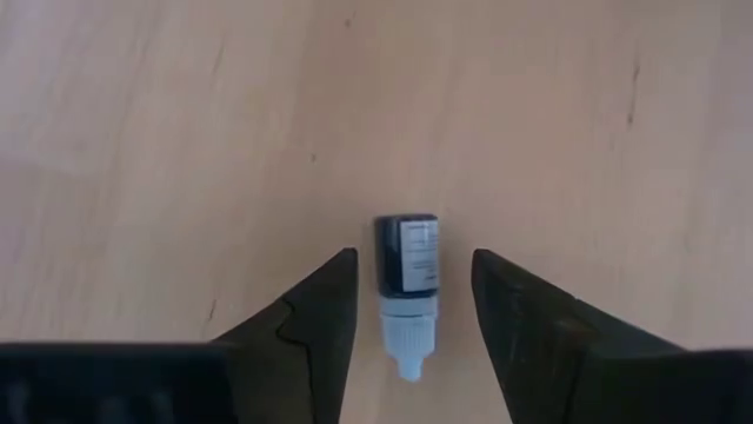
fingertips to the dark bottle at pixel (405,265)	0.4 centimeters
